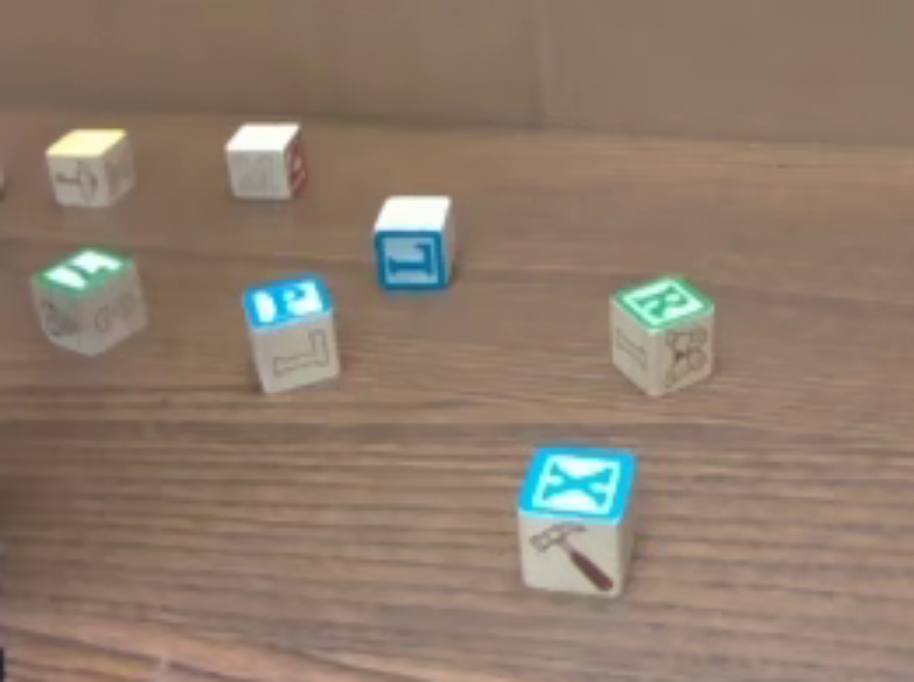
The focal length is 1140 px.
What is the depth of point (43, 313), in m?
0.46
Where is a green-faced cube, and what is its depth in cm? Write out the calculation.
Location: (92, 309)
Opposite edges: (42, 327), (139, 278)
Size in the image = √((139 - 42)² + (327 - 278)²) = 109 px
Physical size ≈ 4.3 cm
Distance = focal length · physical size / size in the image = 1140 · 4.3 / 109 = 45.0 cm
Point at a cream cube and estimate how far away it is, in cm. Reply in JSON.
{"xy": [92, 159], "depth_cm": 56.4}
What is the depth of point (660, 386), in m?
0.42
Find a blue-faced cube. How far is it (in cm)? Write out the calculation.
Location: (576, 501)
Opposite edges: (572, 588), (579, 448)
Size in the image = √((579 - 572)² + (588 - 448)²) = 140 px
Physical size ≈ 4.0 cm
Distance = focal length · physical size / size in the image = 1140 · 4.0 / 140 = 32.6 cm
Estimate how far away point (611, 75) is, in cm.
63.3
